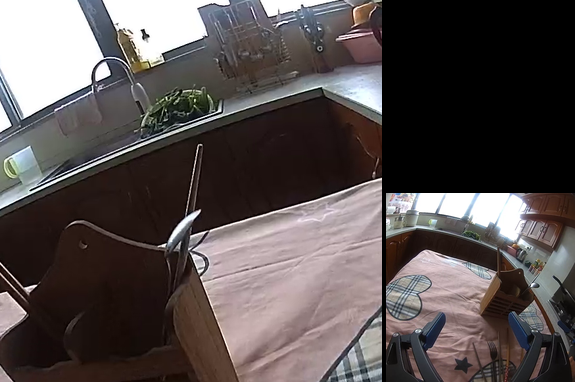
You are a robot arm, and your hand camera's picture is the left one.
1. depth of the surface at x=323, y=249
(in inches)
Maybe 18.8 inches.
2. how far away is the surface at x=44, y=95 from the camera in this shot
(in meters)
Roughly 2.158 meters.
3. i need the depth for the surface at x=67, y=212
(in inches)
Roughly 59.4 inches from the viewpoint.
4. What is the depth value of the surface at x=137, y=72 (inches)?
Around 72.5 inches.
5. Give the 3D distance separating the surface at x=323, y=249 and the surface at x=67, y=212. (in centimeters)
It comes to 121.0 centimeters.
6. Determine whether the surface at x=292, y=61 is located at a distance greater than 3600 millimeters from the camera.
nope
